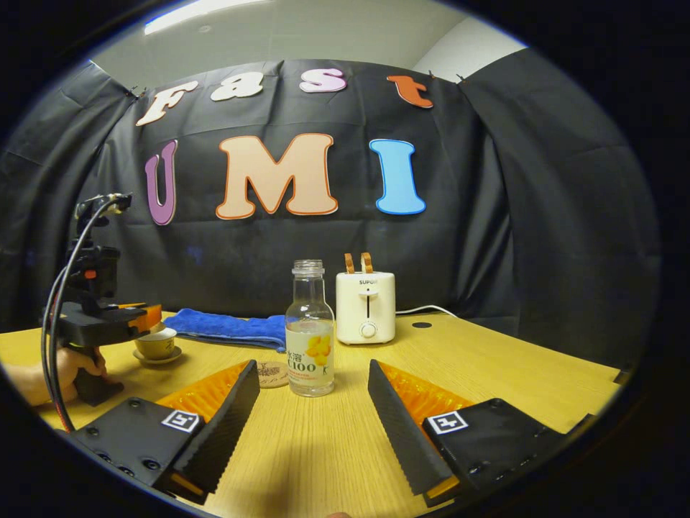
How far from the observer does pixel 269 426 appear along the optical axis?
7.24 inches

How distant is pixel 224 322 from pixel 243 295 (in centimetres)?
18.8

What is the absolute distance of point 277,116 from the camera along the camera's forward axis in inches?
26.10

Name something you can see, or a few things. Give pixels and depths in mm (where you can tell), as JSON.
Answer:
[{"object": "small tan teacup", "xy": [157, 344], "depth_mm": 257}, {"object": "round cork coaster", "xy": [271, 374], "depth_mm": 318}, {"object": "wooden table", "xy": [505, 374]}, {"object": "yellow label", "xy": [313, 335], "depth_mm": 261}]

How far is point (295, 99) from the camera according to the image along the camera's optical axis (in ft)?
2.220

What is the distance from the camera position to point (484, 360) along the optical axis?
1.120 ft

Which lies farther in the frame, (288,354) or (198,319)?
(198,319)

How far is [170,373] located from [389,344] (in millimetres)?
456

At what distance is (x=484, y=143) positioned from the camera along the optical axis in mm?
751

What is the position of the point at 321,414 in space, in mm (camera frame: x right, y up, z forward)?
(-23, -219, 224)

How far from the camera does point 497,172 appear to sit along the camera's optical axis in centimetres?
74.0

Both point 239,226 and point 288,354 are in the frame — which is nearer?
point 288,354

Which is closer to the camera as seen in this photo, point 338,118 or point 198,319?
point 198,319

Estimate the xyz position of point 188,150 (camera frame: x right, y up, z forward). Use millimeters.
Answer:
(-547, 455, 595)

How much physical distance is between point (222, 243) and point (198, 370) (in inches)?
18.29

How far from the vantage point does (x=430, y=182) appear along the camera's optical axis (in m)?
0.731

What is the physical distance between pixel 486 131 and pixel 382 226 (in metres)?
0.786

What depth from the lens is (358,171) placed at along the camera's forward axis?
0.697 meters
